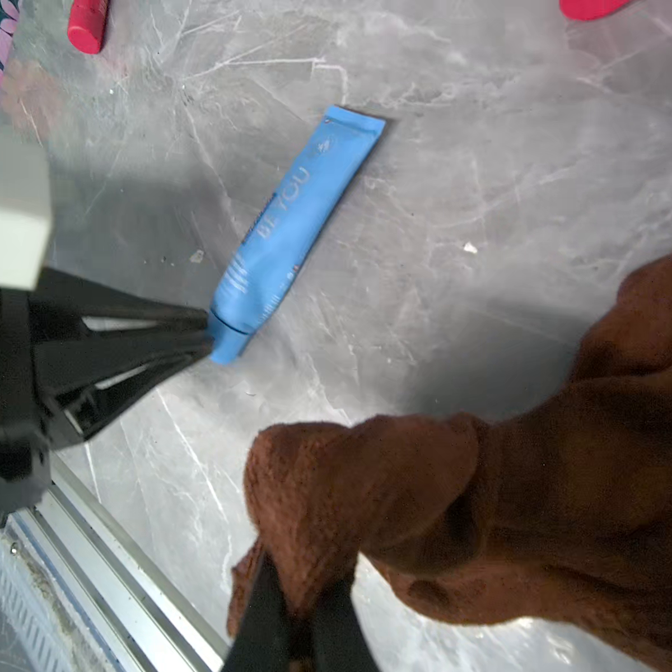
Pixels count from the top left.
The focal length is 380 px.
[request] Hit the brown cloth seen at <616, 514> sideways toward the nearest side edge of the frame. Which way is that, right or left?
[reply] Right
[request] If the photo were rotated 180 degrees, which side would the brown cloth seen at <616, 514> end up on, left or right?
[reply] Left
